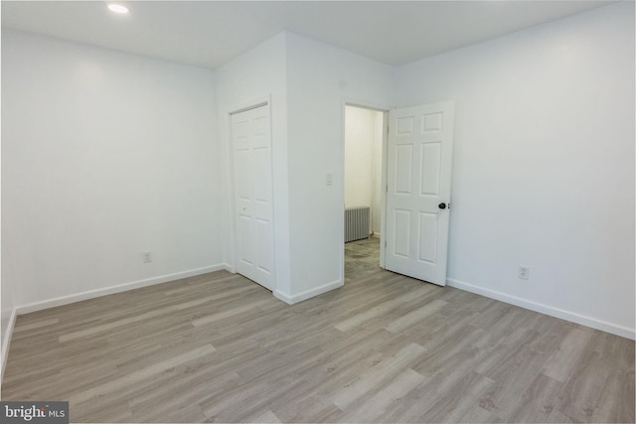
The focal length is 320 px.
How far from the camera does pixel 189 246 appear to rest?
3984 mm

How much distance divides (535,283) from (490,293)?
43 cm

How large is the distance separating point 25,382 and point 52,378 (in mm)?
139

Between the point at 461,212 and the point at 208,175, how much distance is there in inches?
121

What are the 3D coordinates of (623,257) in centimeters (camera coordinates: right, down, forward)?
(241, 36, 250)

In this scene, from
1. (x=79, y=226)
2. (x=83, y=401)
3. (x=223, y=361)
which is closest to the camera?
(x=83, y=401)

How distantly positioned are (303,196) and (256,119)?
1.02 m

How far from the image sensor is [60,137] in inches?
120

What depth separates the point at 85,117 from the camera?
3176mm

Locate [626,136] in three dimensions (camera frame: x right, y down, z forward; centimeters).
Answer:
(235, -57, 241)

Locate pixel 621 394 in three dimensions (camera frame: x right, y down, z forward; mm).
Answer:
(1808, 1089, 1890)

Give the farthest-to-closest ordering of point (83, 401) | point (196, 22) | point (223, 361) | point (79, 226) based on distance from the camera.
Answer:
point (79, 226) > point (196, 22) > point (223, 361) > point (83, 401)

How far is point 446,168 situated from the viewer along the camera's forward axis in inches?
134

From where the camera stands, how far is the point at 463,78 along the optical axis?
10.9 feet

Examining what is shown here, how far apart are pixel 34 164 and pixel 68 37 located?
48.2 inches

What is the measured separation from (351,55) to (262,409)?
3.29 m

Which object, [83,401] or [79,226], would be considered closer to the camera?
[83,401]

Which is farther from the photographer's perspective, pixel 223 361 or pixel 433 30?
pixel 433 30

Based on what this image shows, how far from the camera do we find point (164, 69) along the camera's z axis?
3.59 metres

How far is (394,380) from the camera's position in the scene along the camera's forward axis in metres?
2.02

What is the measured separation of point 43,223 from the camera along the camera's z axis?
304 cm

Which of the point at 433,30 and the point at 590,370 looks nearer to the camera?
the point at 590,370

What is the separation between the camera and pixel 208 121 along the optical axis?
3.99 metres
